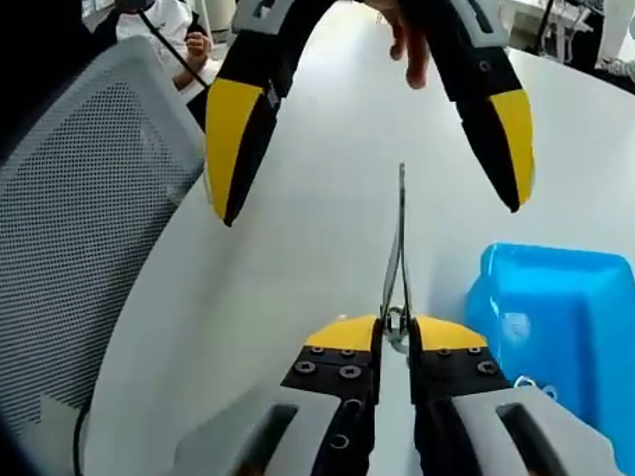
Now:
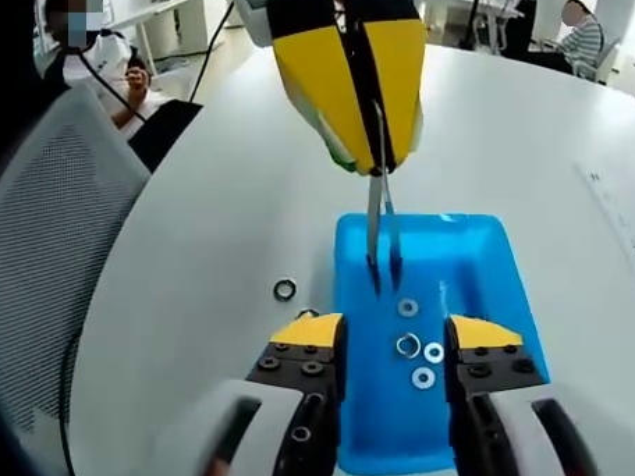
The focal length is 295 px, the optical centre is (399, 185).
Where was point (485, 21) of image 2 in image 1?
[552, 31]
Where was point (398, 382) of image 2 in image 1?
hidden
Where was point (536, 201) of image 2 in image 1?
[634, 238]
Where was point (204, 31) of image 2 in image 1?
hidden
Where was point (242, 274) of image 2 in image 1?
[334, 298]
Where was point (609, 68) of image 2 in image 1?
out of view
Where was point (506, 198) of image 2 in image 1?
[610, 232]
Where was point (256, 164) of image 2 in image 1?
[348, 159]
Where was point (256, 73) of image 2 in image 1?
[338, 53]
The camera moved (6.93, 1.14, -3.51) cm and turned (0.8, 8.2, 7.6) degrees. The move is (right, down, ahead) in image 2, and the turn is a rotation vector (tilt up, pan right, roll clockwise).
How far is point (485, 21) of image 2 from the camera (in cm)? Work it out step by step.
Same point in image 1: (552, 31)
Lens distortion: too large to triangulate
Depth by eye ≈ 198.9 cm
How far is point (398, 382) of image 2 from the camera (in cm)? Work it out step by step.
Same point in image 1: hidden, so can't triangulate
Depth by eye ≈ 16.6 cm
